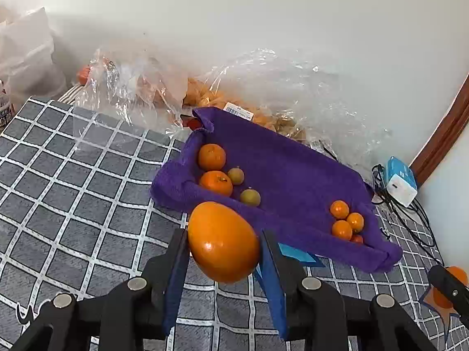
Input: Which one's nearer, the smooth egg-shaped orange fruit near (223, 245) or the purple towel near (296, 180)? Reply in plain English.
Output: Out of the smooth egg-shaped orange fruit near (223, 245) and the purple towel near (296, 180), closest to the camera is the smooth egg-shaped orange fruit.
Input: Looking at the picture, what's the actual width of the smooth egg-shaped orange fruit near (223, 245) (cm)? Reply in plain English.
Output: Width-wise, the smooth egg-shaped orange fruit near (223, 245) comes in at 4.0 centimeters.
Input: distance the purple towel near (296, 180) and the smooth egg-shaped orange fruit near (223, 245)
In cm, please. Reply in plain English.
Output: The distance of the purple towel near (296, 180) from the smooth egg-shaped orange fruit near (223, 245) is about 34.0 centimeters.
